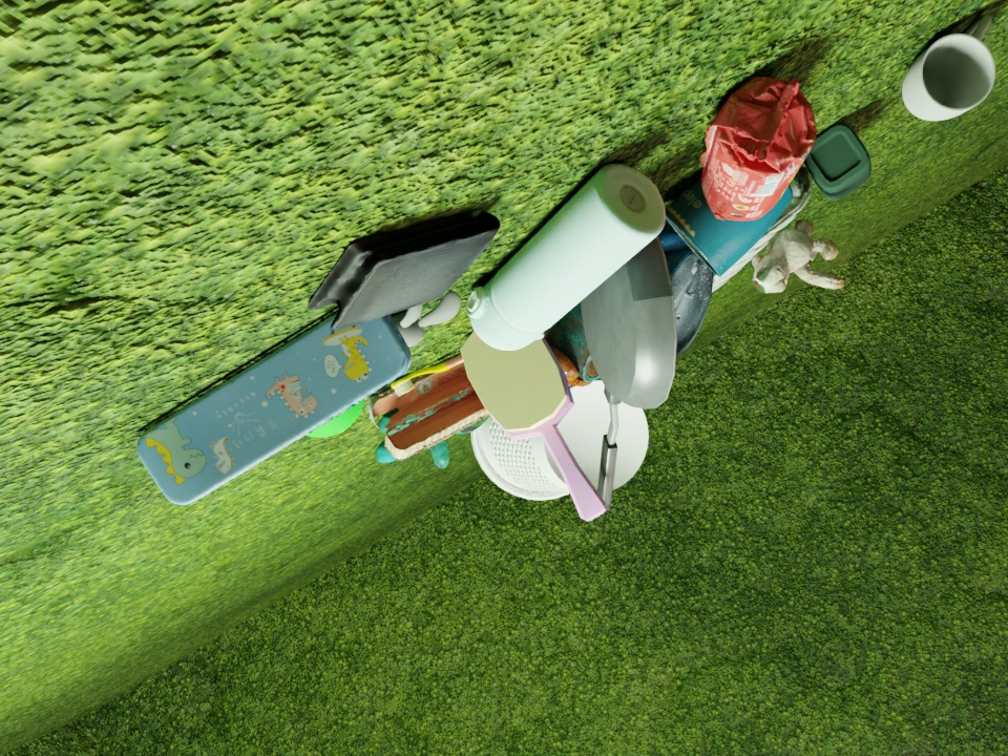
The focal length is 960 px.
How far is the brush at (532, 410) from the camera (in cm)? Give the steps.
Edge pixels: (476, 335), (591, 520)
Physical size parallel to the image plane ≈ 22.2 cm
Size in the image = √((591 - 476)² + (520 - 335)²) = 218 px
Distance from the camera = focal length × physical size / size in the image = 960 × 22.2 / 218 = 97.8 cm
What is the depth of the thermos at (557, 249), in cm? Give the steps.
Edge pixels: (482, 341), (650, 180)
Physical size parallel to the image plane ≈ 19.0 cm
Size in the image = √((650 - 482)² + (341 - 180)²) = 233 px
Distance from the camera = focal length × physical size / size in the image = 960 × 19.0 / 233 = 78.3 cm
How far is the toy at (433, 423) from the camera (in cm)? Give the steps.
Edge pixels: (378, 461), (474, 393)
Physical size parallel to the image plane ≈ 13.7 cm
Size in the image = √((474 - 378)² + (461 - 393)²) = 118 px
Distance from the camera = focal length × physical size / size in the image = 960 × 13.7 / 118 = 111.5 cm
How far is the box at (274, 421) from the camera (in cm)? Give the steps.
Edge pixels: (149, 475), (398, 325)
Physical size parallel to the image plane ≈ 20.7 cm
Size in the image = √((398 - 149)² + (475 - 325)²) = 291 px
Distance from the camera = focal length × physical size / size in the image = 960 × 20.7 / 291 = 68.3 cm
